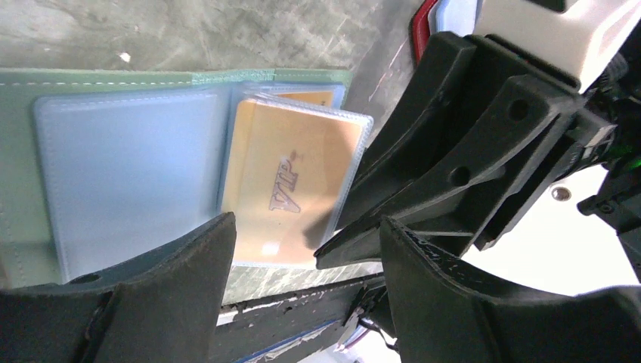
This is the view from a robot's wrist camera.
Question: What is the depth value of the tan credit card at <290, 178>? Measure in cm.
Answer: 15.0 cm

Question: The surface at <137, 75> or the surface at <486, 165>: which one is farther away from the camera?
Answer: the surface at <486, 165>

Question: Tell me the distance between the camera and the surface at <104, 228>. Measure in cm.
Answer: 12.5 cm

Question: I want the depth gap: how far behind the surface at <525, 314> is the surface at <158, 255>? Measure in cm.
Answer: 4.9 cm

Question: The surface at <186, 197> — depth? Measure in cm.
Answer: 14.7 cm

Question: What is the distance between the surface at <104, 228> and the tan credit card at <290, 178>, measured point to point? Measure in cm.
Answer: 7.7 cm

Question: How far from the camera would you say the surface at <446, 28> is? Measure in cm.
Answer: 23.1 cm

